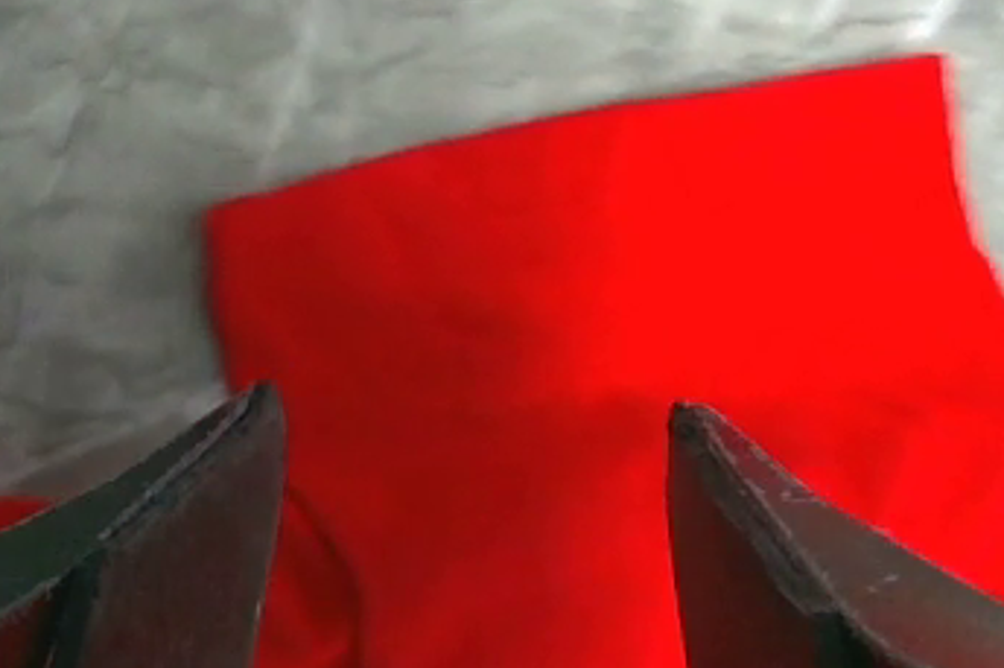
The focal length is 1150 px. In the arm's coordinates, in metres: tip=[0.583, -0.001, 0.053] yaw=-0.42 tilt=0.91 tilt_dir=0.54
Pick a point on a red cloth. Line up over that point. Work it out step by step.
Red cloth: at (480, 316)
Going straight down, the gripper lands at: (357, 372)
Error right in the picture: about 0.022 m
Error up in the picture: about 0.007 m
Picture right, in the arm's axes = (cos(yaw), sin(yaw)) = (cos(-0.42), sin(-0.42)) = (0.913, -0.408)
Picture up, in the arm's axes = (-sin(yaw), cos(yaw)) = (0.408, 0.913)
Move = error right * picture right + error up * picture up = 0.022 * (0.913, -0.408) + 0.007 * (0.408, 0.913) = (0.023, -0.003) m
Target = tip + move = (0.583, -0.001) + (0.023, -0.003) = (0.606, -0.004) m
Distance to move = sqrt(0.023^2 + (-0.003)^2) = 0.023 m
Lined up already (within 0.02 m)? 0.023 >= 0.02, so no
